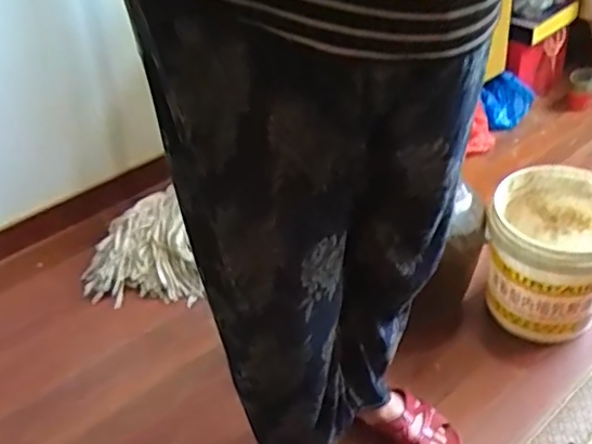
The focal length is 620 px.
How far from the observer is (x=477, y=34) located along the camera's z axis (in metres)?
0.523

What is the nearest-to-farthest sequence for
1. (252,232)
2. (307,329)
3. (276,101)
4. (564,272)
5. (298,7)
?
(298,7) < (276,101) < (252,232) < (307,329) < (564,272)

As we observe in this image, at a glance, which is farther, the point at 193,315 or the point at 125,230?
the point at 125,230

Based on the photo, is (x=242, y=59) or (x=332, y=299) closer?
(x=242, y=59)

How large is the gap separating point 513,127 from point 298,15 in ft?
4.563

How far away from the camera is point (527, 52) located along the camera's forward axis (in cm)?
172.5

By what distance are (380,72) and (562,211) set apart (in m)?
0.868

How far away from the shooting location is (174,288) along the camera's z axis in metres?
1.382

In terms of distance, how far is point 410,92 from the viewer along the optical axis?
1.784 ft

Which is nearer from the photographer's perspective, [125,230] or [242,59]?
[242,59]

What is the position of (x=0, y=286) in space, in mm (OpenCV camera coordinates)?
(-683, 151, 1495)

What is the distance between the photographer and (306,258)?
62.7cm

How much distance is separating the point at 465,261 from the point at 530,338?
246 mm

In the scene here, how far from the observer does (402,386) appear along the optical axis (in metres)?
1.103

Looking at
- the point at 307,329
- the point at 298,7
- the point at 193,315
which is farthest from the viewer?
the point at 193,315

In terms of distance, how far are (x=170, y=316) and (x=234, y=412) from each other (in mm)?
257

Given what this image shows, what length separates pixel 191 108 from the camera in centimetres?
58.1

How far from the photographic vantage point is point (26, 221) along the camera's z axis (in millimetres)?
1514

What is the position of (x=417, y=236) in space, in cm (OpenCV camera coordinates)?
(15.5, 1.9, 77.7)

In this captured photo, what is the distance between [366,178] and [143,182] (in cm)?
105.5

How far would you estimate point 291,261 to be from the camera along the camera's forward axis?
618 millimetres

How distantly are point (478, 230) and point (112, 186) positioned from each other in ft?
2.908

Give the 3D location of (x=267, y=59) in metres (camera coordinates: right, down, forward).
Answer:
(-0.022, -0.130, 0.503)
